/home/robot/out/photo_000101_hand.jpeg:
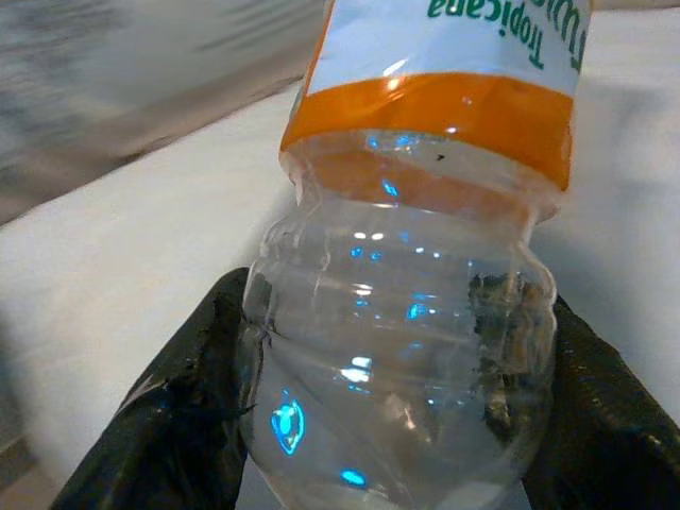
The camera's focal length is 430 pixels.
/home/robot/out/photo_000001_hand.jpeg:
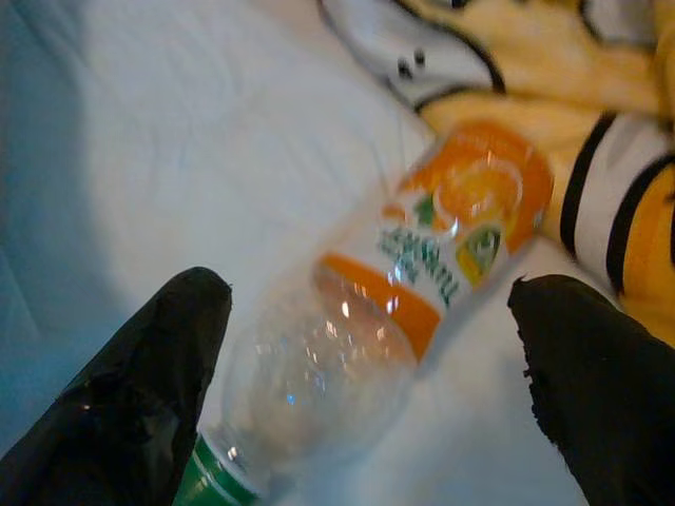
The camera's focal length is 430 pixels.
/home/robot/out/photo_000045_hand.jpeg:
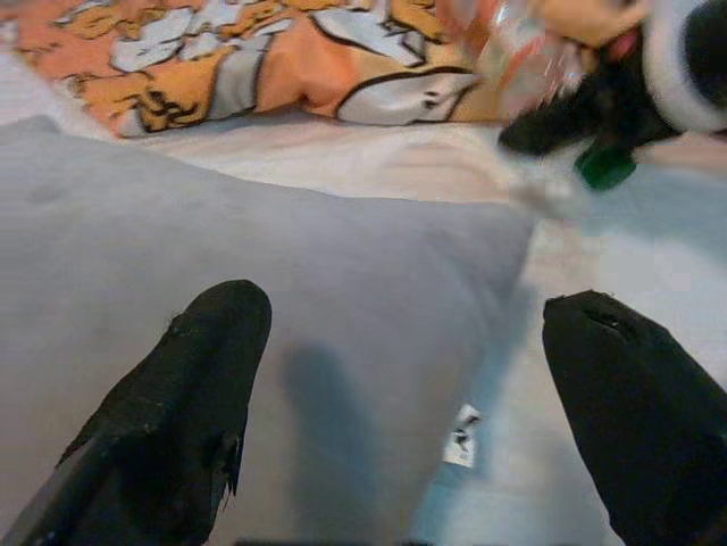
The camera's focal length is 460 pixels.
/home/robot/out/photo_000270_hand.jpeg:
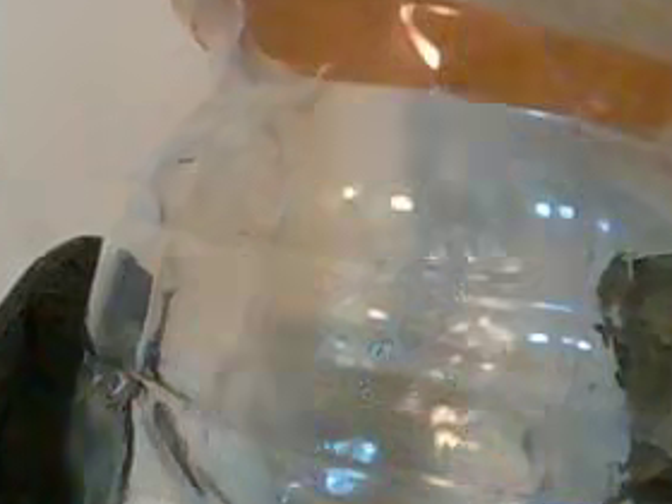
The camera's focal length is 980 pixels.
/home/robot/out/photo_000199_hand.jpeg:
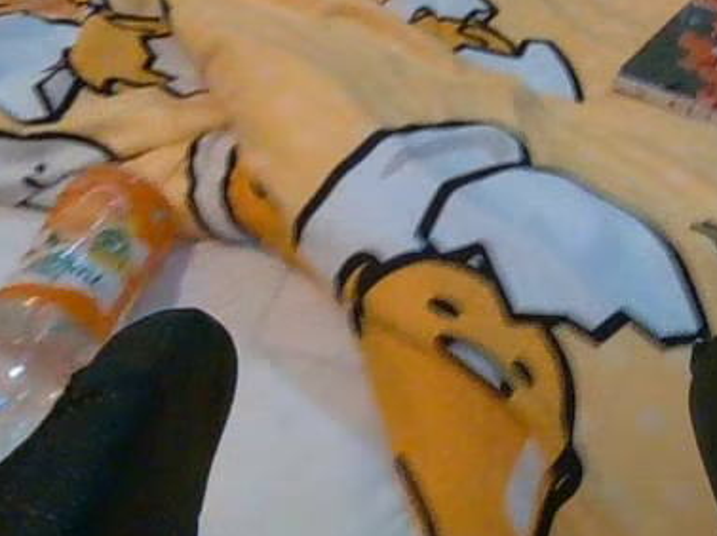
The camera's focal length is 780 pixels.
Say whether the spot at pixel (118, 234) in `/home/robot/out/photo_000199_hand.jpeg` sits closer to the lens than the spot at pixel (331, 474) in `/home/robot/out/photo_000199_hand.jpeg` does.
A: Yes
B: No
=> B
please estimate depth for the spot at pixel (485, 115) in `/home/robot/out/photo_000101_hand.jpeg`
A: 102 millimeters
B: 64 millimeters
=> B
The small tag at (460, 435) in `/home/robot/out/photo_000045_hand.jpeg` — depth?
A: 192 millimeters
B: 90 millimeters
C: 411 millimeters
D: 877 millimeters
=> A
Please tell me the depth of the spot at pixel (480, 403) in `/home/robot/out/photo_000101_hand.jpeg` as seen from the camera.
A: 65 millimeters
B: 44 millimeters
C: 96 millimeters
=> A
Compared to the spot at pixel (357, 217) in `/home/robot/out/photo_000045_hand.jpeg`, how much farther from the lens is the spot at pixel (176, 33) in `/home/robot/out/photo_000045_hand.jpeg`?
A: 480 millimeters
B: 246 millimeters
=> A
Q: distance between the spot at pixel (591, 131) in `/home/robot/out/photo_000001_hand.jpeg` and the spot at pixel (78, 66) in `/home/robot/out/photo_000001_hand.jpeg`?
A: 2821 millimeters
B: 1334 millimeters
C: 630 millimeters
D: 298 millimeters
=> D
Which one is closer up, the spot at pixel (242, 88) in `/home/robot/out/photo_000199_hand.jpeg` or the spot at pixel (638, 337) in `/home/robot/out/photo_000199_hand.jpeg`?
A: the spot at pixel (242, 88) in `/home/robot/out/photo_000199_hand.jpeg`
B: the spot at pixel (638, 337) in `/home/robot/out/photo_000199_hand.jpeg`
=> B
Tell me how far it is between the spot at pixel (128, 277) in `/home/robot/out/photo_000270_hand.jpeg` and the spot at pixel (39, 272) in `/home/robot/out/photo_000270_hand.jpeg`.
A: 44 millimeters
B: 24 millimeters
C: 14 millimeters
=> C
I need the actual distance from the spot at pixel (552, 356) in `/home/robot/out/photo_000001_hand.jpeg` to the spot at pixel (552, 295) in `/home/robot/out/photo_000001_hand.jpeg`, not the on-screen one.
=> 12 millimeters
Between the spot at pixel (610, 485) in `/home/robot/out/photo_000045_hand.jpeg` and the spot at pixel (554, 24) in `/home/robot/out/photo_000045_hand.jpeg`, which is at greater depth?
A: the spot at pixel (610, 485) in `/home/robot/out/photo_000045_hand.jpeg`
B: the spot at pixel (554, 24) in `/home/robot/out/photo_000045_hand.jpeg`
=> B
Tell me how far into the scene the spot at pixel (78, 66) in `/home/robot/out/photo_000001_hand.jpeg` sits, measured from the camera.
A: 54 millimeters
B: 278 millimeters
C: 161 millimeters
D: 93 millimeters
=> B
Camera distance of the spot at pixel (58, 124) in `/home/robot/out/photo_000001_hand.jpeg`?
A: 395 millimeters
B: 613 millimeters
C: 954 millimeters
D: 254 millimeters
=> D
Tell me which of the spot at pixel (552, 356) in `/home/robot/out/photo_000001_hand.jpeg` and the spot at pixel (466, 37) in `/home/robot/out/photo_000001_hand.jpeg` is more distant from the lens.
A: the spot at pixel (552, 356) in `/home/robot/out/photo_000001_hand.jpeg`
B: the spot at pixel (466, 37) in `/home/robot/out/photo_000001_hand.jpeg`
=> B
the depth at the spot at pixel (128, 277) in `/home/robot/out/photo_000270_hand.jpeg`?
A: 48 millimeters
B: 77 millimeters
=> B
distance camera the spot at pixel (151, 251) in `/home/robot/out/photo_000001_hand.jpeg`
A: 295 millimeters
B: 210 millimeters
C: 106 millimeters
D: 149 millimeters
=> B
